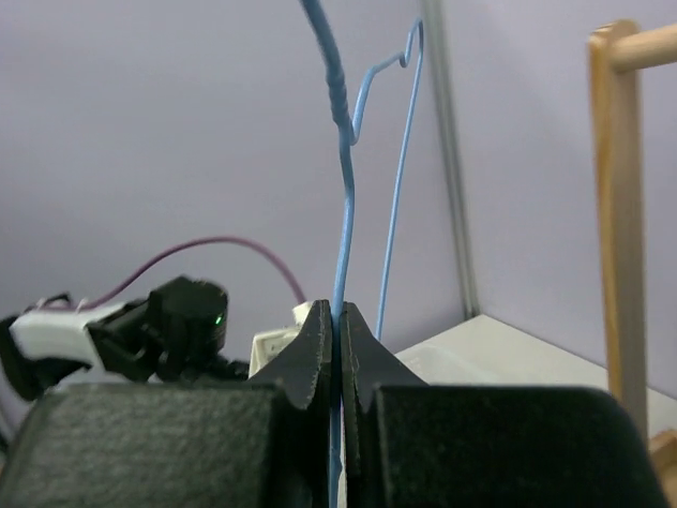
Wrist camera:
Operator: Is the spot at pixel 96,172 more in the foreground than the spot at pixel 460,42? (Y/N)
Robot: Y.
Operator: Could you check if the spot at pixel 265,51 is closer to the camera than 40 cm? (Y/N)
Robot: N.
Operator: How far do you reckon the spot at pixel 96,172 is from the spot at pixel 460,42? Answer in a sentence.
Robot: In the real scene, the spot at pixel 96,172 and the spot at pixel 460,42 are separated by 74.9 cm, point to point.
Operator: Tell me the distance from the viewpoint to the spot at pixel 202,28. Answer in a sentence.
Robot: The depth of the spot at pixel 202,28 is 74.1 cm.
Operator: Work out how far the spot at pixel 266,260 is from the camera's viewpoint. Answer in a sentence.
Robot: Along the camera's viewing axis, the spot at pixel 266,260 is 87.9 cm out.
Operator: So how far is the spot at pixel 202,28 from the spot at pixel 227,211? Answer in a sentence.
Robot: Going straight from the spot at pixel 202,28 to the spot at pixel 227,211 covers 32.8 cm.
